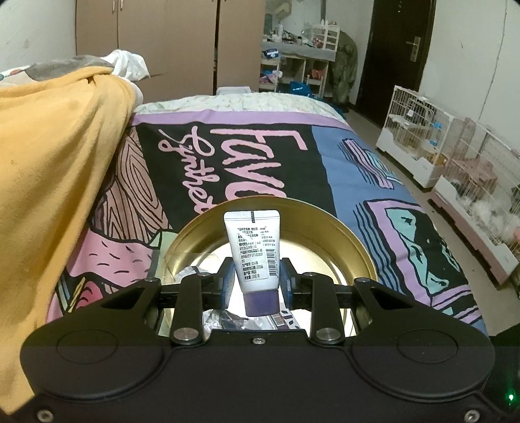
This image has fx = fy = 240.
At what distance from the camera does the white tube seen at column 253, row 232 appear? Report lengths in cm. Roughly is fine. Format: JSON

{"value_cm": 13}

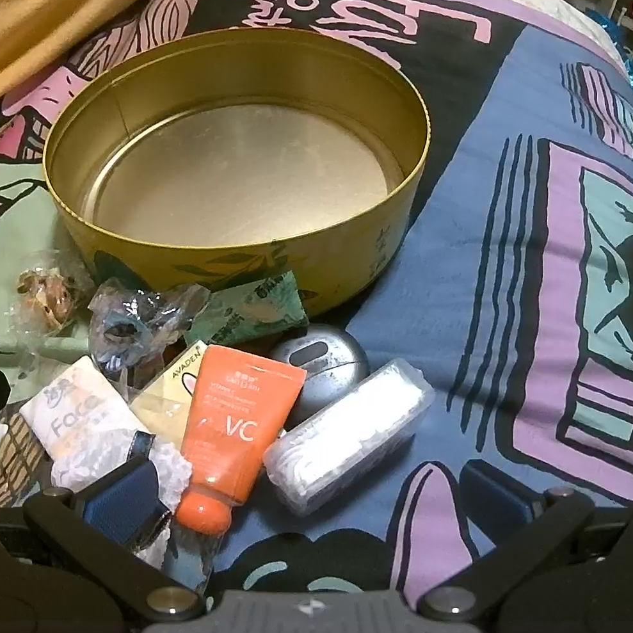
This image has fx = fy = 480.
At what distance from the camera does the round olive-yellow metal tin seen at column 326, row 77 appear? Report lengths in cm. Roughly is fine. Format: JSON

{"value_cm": 38}

